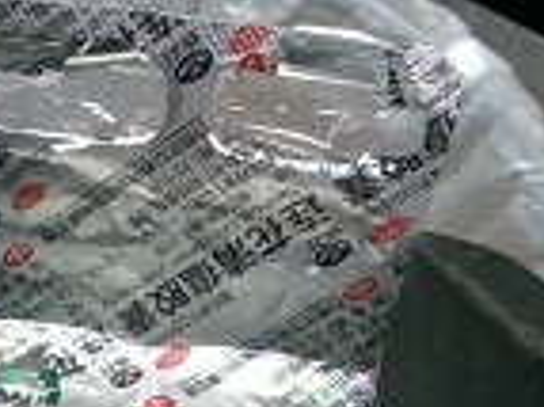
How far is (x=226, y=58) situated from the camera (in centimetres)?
11.6

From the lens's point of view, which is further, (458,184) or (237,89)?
(458,184)

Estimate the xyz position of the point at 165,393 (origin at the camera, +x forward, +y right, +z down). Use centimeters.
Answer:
(11.1, -1.4, 2.6)

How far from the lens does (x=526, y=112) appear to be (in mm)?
233

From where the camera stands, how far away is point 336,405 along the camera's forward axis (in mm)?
115

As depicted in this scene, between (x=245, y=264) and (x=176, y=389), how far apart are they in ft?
0.067

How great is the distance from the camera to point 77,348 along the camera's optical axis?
117 mm

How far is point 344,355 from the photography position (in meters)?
0.123

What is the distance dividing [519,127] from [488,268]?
132mm

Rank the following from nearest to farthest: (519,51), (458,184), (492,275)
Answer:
(492,275) → (458,184) → (519,51)

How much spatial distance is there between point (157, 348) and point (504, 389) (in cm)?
4.9

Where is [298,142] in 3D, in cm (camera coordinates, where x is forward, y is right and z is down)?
(11.7, 0.3, -0.8)

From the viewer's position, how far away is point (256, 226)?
0.118 meters

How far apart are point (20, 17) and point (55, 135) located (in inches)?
0.66

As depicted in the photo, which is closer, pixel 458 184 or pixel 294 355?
pixel 294 355

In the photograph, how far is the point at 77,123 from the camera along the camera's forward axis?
11.4cm

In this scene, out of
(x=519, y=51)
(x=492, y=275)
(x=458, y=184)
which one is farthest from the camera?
(x=519, y=51)

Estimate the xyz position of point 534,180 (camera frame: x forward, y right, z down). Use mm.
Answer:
(224, 62, -5)

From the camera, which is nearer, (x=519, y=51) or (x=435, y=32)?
(x=435, y=32)

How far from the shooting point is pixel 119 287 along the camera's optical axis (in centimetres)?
11.9

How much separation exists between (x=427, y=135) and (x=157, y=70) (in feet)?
0.121

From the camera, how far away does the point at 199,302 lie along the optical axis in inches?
4.72

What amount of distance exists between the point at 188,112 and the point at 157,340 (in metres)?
0.033
